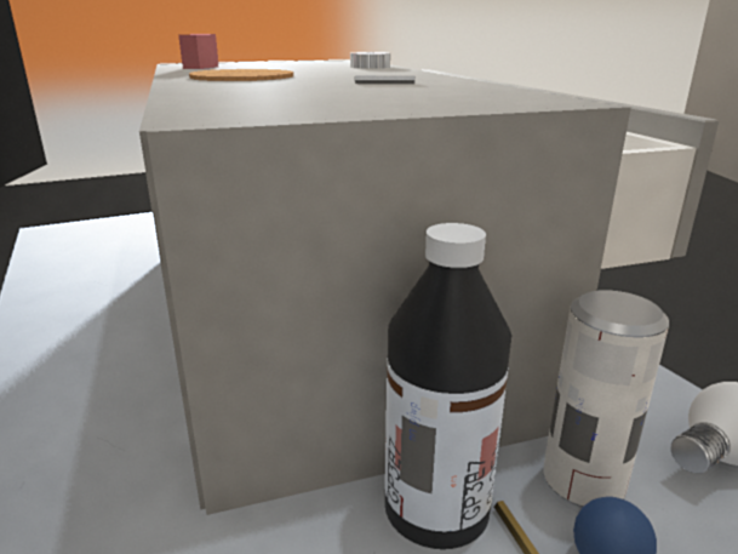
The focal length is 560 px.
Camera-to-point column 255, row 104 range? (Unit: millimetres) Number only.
350
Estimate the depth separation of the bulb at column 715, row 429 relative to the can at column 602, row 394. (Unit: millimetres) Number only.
49
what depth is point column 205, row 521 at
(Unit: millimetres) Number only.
352
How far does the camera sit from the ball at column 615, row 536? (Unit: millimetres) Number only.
299
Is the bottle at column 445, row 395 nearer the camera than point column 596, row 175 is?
yes
